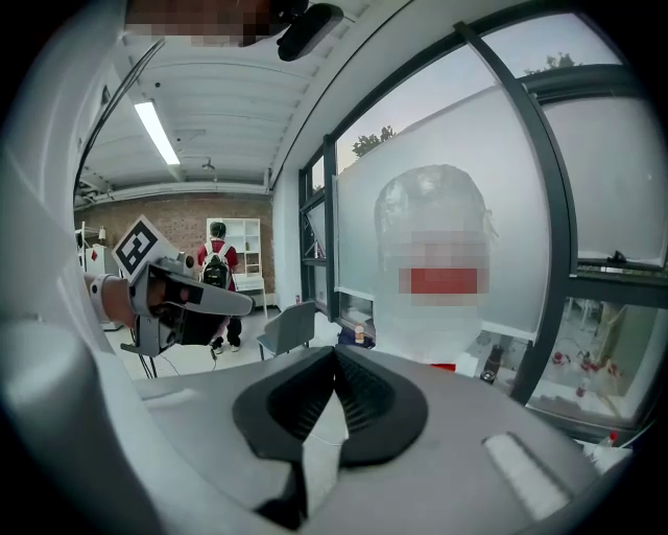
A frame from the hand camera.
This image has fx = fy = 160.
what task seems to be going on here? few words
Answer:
Tabletop manipulation with a gripper
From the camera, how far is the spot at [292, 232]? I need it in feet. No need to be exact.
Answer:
8 ft
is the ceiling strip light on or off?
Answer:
On
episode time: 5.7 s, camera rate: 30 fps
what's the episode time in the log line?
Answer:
The episode time is 5.7 s.
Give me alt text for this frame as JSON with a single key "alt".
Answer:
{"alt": "Fisheye view over a black gripper at a grey table, with a translucent object with a red patch ahead, large windows on the right and a person wearing a backpack in the background"}
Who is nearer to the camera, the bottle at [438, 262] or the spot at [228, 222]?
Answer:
the bottle at [438, 262]
